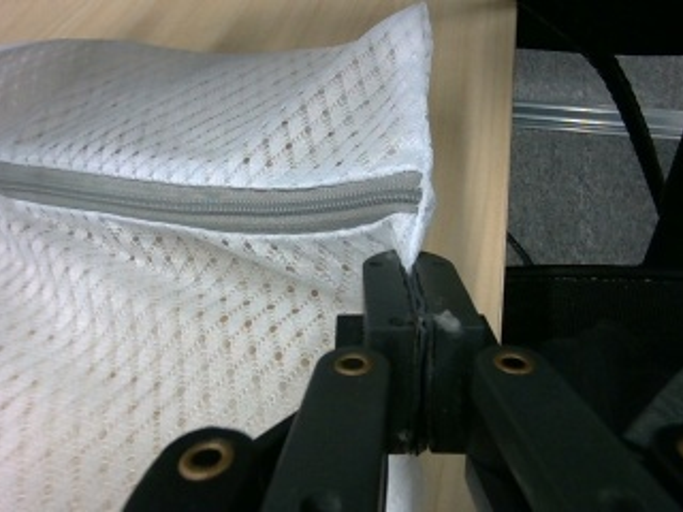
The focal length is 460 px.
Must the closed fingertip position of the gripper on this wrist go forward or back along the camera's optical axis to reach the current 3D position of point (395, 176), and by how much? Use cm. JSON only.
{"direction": "forward", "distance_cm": 2.9}

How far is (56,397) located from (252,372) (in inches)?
1.89

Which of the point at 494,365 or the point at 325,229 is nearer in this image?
the point at 494,365

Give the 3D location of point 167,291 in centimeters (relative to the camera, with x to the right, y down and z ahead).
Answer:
(-4.9, 1.0, 13.3)

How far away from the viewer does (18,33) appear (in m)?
0.248

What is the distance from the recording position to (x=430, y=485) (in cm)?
9.0

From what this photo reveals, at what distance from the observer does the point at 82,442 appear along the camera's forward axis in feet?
0.366

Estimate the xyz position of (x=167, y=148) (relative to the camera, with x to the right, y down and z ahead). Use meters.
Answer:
(-0.063, -0.039, 0.171)

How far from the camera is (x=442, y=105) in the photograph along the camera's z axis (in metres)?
0.183

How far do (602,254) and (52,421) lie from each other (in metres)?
0.872

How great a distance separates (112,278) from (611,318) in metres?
0.246

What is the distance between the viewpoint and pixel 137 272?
5.49 inches

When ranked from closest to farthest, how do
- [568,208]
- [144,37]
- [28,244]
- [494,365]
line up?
1. [494,365]
2. [28,244]
3. [144,37]
4. [568,208]

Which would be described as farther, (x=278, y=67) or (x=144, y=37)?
(x=144, y=37)

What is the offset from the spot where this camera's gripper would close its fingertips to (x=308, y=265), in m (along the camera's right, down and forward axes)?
(-0.025, -0.004, 0.015)

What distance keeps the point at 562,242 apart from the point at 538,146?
0.821 ft

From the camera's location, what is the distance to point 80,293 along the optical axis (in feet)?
0.447

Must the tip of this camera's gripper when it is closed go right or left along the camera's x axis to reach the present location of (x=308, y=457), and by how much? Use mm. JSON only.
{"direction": "left", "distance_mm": 20}

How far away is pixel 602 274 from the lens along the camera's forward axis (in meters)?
0.265

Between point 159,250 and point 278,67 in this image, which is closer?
point 159,250

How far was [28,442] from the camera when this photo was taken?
123 mm

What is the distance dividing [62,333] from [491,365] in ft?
0.382

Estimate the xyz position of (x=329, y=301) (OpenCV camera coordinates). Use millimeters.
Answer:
(-3, 12, 121)

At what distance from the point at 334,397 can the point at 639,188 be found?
1.008m

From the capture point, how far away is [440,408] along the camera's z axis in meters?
0.076

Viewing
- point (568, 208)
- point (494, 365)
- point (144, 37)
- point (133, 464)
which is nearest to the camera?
point (494, 365)

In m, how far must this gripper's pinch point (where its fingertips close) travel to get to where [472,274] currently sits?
0.035
